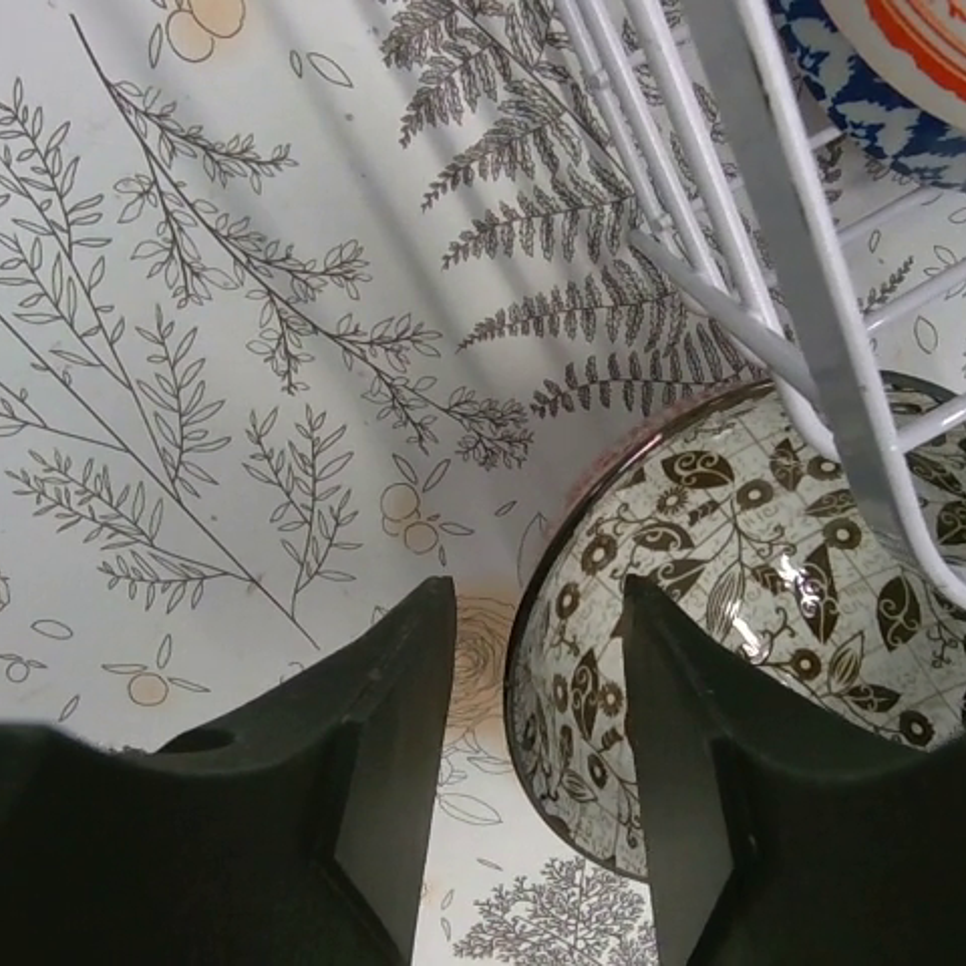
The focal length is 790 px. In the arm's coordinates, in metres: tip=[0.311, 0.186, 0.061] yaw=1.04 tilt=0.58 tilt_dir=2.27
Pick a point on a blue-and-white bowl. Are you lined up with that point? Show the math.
Blue-and-white bowl: pixel (880, 119)
Going straight down, the gripper lands at: (496, 509)
Error right in the image ≈ 0.064 m
Error up in the image ≈ 0.085 m
Image right, in the arm's axes = (cos(yaw), sin(yaw)) = (cos(1.04), sin(1.04)) = (0.506, 0.862)
Image up, in the arm's axes = (-sin(yaw), cos(yaw)) = (-0.862, 0.506)
Move = error right * image right + error up * image up = 0.064 * (0.506, 0.862) + 0.085 * (-0.862, 0.506) = (-0.041, 0.098) m
Goal = tip + move = (0.311, 0.186) + (-0.041, 0.098) = (0.270, 0.284) m
Distance to move = sqrt((-0.041)^2 + 0.098^2) = 0.106 m
Lined up (within 0.02 m)? 0.106 >= 0.02, so no
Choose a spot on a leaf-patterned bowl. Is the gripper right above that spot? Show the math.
Leaf-patterned bowl: pixel (719, 508)
Going straight down, the gripper lands at: (496, 509)
Error right in the image ≈ 0.055 m
Error up in the image ≈ 0.000 m
Image right, in the arm's axes = (cos(yaw), sin(yaw)) = (cos(1.04), sin(1.04)) = (0.506, 0.862)
Image up, in the arm's axes = (-sin(yaw), cos(yaw)) = (-0.862, 0.506)
Move = error right * image right + error up * image up = 0.055 * (0.506, 0.862) + 0.000 * (-0.862, 0.506) = (0.028, 0.047) m
Goal = tip + move = (0.311, 0.186) + (0.028, 0.047) = (0.339, 0.233) m
Distance to move = sqrt(0.028^2 + 0.047^2) = 0.055 m
Lined up (within 0.02 m)? 0.055 >= 0.02, so no
